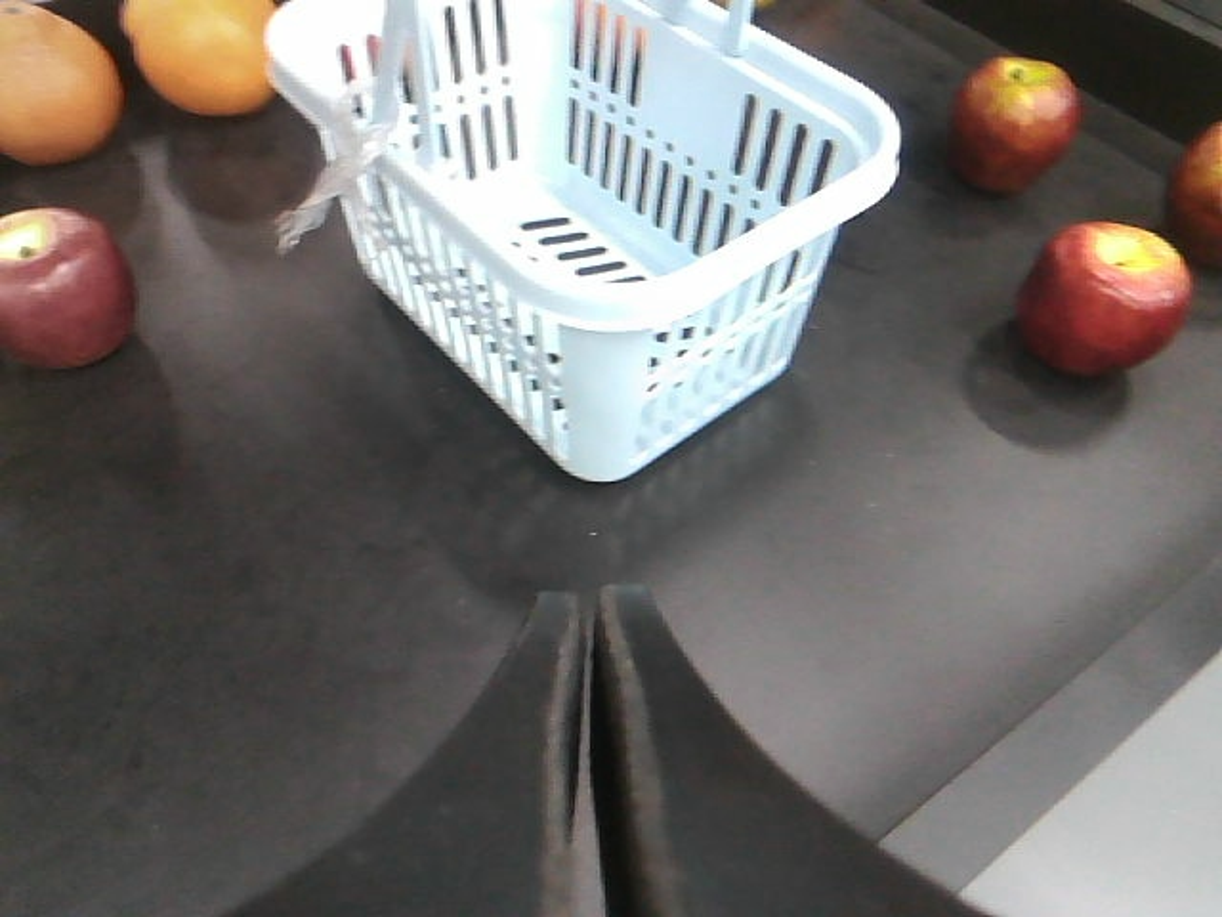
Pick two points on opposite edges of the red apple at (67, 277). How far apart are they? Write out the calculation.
Actual size: about 8.1 cm
Endpoints: (67, 211), (67, 367)
Size in the image = 367 - 211 = 156 px
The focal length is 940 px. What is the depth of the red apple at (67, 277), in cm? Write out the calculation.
Distance from the camera = focal length * actual size / size in the image = 940 * 8.1 / 156 = 48.8 cm
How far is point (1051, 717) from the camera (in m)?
0.35
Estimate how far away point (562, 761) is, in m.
0.08
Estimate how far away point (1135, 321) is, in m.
0.47
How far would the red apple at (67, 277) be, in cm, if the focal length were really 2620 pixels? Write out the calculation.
Distance from the camera = focal length * actual size / size in the image = 2620 * 8.1 / 156 = 136.0 cm
